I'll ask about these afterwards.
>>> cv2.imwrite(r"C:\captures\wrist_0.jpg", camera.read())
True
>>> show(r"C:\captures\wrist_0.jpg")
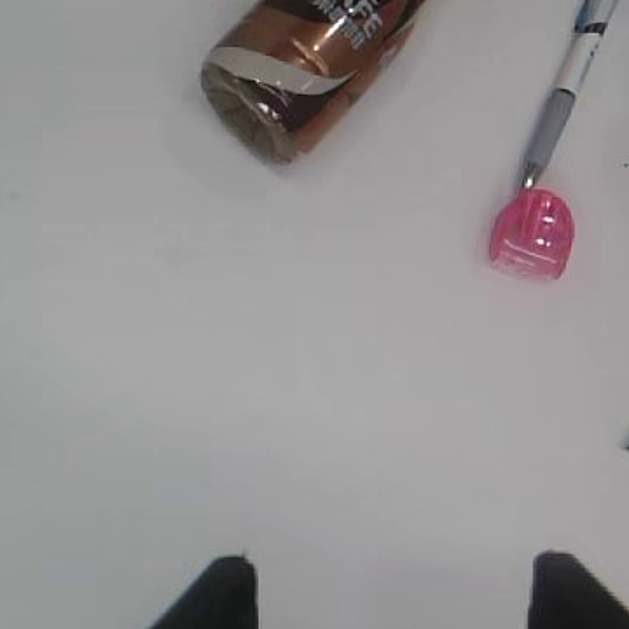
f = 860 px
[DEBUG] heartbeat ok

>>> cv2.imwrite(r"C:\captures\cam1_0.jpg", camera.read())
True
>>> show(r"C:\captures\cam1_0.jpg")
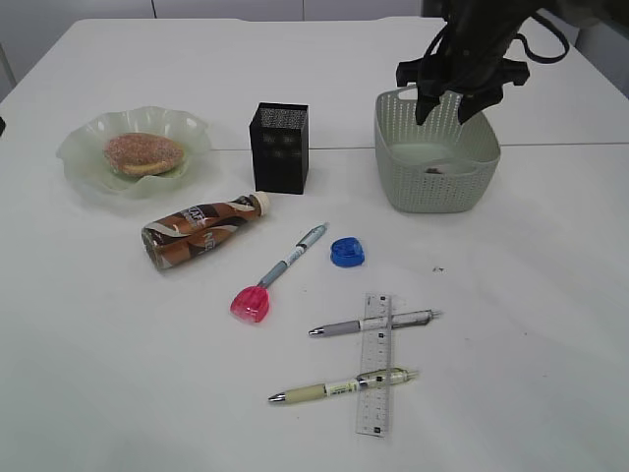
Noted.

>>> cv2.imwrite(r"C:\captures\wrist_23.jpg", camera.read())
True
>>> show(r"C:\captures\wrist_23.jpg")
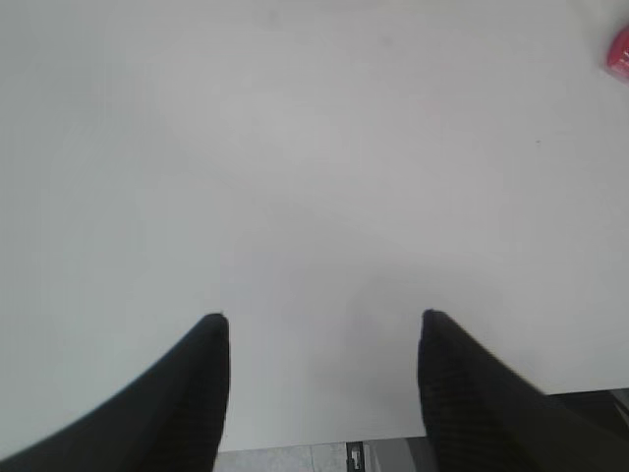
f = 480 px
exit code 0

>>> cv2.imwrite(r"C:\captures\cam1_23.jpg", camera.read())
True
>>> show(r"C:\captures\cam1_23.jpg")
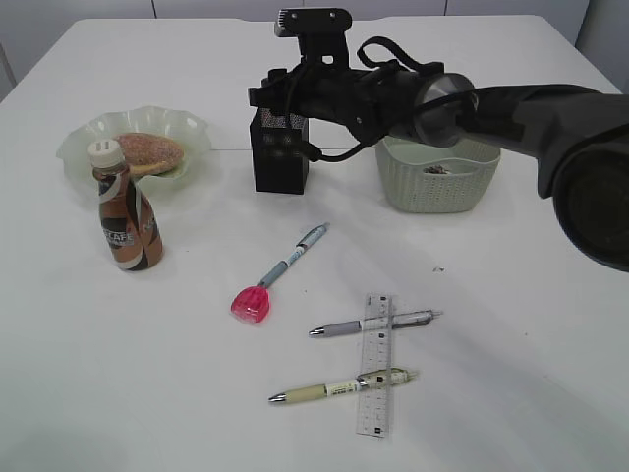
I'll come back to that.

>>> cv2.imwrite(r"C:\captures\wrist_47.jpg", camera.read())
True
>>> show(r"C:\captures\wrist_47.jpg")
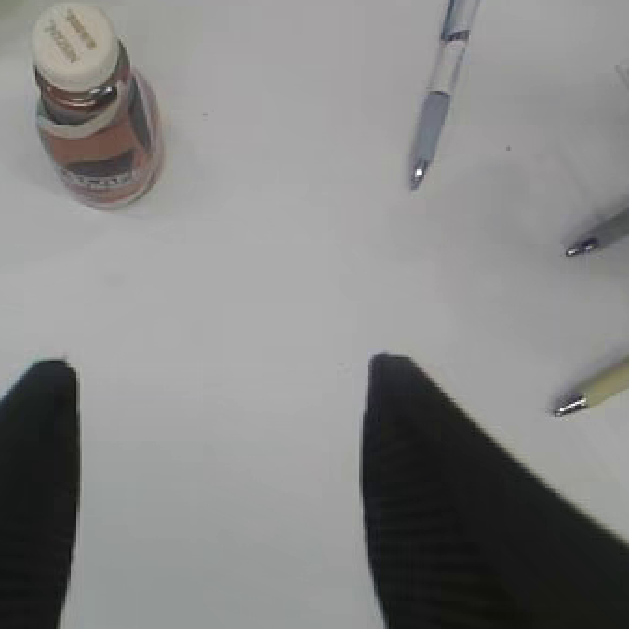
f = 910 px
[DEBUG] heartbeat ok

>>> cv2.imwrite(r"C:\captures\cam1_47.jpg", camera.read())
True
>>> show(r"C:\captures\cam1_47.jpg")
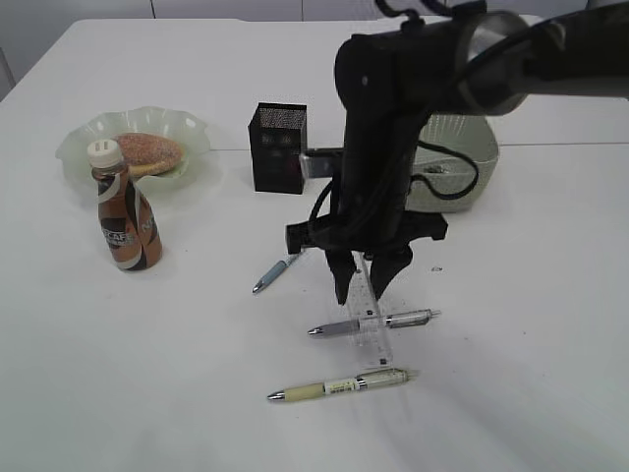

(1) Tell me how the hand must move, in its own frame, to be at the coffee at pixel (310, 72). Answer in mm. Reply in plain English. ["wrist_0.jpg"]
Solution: Approximately 32 mm to the left, 68 mm up and 274 mm forward.
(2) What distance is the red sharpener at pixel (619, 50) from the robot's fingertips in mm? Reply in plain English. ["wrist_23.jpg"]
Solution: Around 315 mm to the red sharpener at pixel (619, 50).
